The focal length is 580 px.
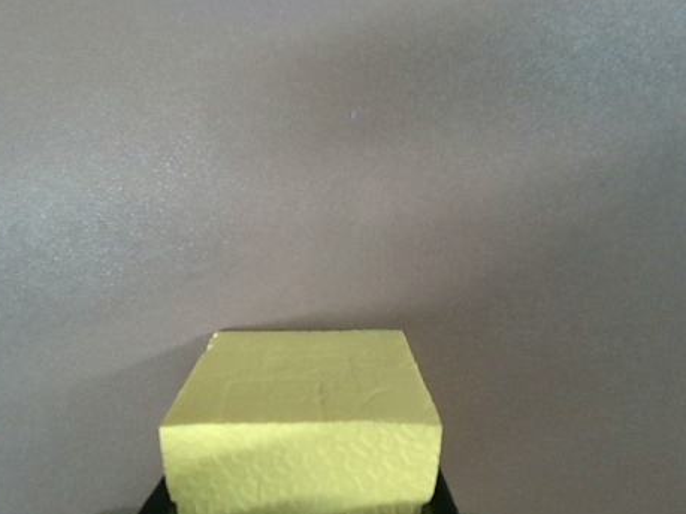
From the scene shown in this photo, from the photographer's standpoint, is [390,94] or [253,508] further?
[390,94]

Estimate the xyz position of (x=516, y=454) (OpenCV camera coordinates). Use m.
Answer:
(0.059, 0.068, 0.194)

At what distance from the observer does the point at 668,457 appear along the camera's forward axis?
7.71 inches

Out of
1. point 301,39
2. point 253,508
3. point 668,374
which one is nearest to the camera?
point 253,508

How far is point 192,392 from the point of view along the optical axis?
137 mm

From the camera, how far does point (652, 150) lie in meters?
0.18

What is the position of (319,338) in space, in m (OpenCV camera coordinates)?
(-0.007, 0.025, 0.177)

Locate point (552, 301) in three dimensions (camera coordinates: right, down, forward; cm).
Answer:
(6.7, 1.4, 18.5)

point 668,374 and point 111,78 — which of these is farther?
point 668,374

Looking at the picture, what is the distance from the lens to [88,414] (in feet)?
0.62

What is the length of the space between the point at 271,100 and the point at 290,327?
7.0cm

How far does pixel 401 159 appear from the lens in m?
0.17

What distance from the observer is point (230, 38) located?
0.17 metres

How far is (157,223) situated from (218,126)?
0.04 meters

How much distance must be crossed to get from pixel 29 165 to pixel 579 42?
0.546 feet

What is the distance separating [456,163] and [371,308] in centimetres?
5.2

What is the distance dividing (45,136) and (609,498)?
0.22 m

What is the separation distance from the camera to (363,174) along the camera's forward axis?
176 mm

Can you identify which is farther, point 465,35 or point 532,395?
point 532,395

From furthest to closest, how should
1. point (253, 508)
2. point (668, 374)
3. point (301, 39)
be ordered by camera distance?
point (668, 374) > point (301, 39) > point (253, 508)

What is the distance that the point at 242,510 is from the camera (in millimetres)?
124

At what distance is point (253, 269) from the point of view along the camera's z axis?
0.593ft

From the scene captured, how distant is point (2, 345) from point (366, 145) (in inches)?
5.19
